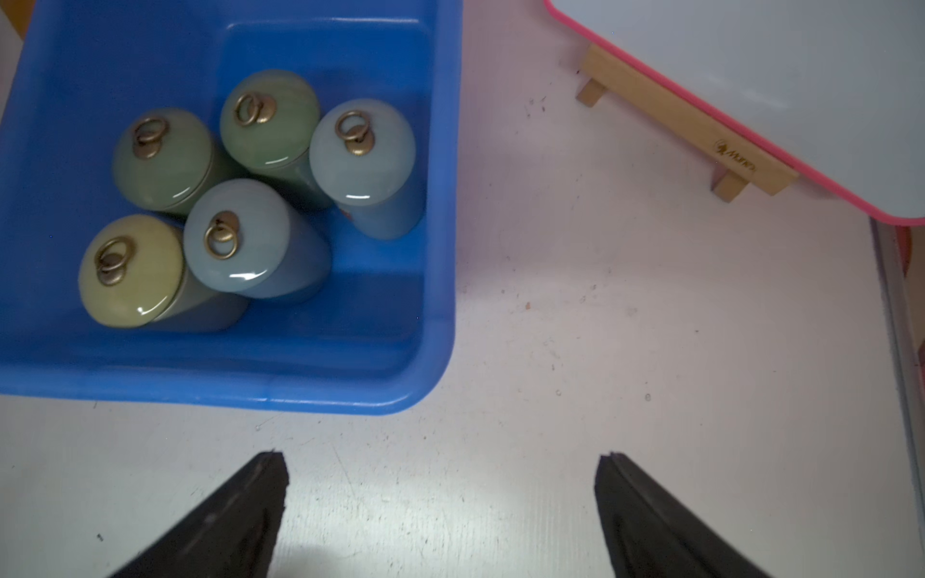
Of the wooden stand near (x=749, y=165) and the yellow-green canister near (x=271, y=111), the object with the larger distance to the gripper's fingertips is the wooden stand.
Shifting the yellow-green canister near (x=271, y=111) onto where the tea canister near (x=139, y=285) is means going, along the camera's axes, 8.2 centimeters to the left, 12.2 centimeters down and 1.7 centimeters back.
